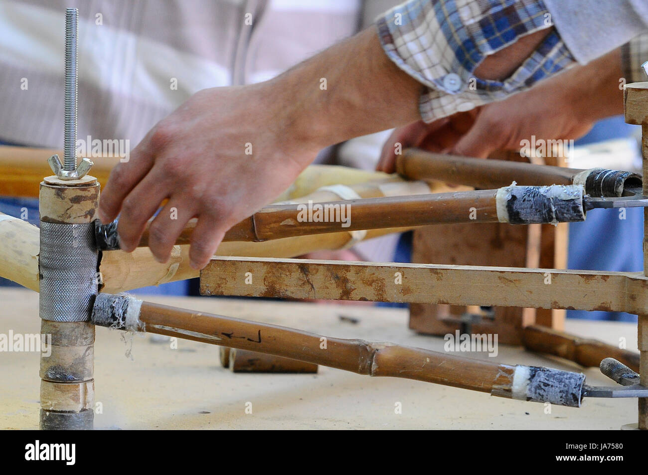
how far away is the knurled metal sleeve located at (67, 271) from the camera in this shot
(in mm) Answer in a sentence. Relative to the camera, the knurled metal sleeve located at (67, 271) sits at a depth of 820 mm.
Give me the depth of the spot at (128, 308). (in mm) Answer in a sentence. From the lens, the spot at (128, 308) is about 826 mm away.
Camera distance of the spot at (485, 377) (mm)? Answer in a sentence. The photo places the spot at (485, 377) at a depth of 783 mm.
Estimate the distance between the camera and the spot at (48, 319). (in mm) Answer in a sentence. Measured from the camera, the spot at (48, 319) is 825 mm away.
